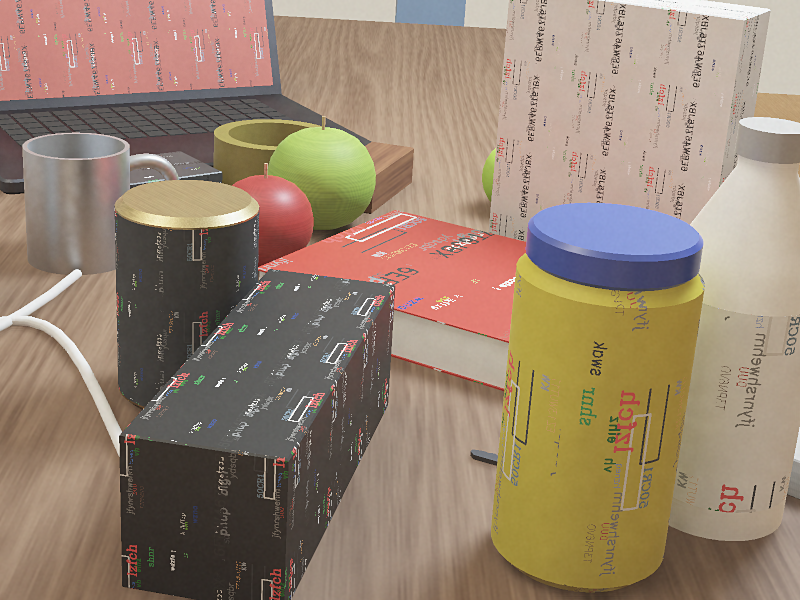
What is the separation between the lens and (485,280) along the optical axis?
0.822 metres

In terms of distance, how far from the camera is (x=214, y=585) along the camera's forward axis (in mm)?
534

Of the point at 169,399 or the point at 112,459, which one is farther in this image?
the point at 112,459

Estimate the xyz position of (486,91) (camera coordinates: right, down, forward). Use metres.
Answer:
(0.098, -0.235, 1.487)

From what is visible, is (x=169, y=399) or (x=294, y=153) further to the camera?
(x=294, y=153)

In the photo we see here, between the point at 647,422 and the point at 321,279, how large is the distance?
223 millimetres

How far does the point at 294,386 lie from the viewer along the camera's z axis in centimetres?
56.8

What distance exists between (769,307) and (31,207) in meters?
0.507

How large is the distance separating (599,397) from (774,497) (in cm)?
13.7

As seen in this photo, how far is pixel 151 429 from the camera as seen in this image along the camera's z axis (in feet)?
1.715

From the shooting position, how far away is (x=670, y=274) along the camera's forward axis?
20.10 inches

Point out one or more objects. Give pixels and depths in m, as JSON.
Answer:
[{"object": "can", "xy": [177, 274], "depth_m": 0.657}, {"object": "mug", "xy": [78, 198], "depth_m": 0.856}]

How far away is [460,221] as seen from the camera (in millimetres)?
1033

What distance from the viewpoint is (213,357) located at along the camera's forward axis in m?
0.591

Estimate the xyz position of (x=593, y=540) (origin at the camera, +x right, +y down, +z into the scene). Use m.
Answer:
(0.080, 0.099, 0.545)

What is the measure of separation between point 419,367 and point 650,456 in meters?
0.250

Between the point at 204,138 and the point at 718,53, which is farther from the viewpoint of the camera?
the point at 204,138

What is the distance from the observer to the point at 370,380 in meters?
0.655
